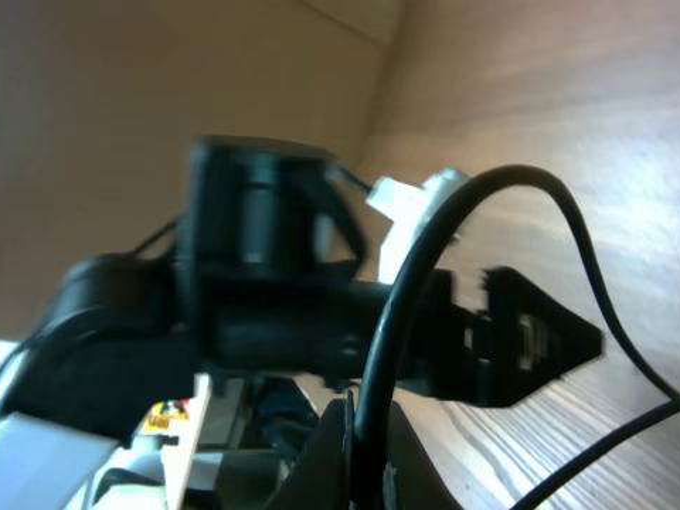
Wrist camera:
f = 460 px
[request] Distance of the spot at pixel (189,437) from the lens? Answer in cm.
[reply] 220.1 cm
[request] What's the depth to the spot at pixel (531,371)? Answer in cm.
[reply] 21.7 cm
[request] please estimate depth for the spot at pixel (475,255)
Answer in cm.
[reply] 55.4 cm
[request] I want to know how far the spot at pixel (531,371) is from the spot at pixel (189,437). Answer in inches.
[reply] 89.9 in
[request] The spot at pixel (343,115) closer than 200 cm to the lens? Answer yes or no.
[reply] yes
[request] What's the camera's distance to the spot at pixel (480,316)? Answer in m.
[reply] 0.223 m
